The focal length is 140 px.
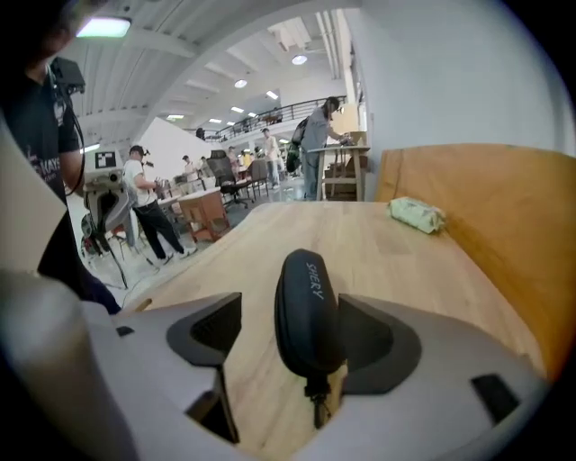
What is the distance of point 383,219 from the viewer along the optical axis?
1.305 ft

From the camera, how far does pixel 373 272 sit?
0.224 m

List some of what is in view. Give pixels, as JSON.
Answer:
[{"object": "crumpled green cloth", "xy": [418, 214]}, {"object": "raised wooden panel", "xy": [487, 207]}, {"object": "case", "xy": [307, 302]}]

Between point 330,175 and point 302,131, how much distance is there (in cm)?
82.3

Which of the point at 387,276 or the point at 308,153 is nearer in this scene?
the point at 387,276

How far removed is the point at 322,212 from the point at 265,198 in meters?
2.441

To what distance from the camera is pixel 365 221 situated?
0.406 meters

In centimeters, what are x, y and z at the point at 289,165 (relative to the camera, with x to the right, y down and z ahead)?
(2.8, -93.5, 192.2)

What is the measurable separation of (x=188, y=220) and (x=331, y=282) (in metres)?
2.212

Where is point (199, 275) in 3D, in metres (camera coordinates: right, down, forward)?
(-0.209, 0.113, 0.280)

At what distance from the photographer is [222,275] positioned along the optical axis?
10.87 inches

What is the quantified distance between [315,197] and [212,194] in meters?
1.436

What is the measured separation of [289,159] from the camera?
1.877 m

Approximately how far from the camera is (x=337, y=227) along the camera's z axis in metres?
0.397

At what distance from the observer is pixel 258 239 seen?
0.397 m

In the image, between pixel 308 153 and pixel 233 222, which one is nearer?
pixel 308 153

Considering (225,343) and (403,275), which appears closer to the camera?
(225,343)

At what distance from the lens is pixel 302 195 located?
2.557 meters
